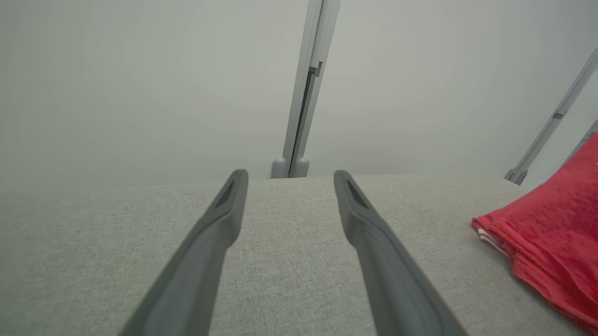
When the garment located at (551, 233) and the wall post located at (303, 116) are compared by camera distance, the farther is the wall post.
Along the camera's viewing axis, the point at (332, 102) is 23.7 inches out.
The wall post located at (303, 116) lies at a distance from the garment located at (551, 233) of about 19.7 inches.
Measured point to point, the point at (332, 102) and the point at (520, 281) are 19.4 inches apart.
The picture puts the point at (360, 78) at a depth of 23.2 inches.
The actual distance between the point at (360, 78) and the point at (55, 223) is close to 24.3 inches.
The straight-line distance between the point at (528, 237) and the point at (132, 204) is 17.3 inches.
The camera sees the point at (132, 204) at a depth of 9.9 inches.
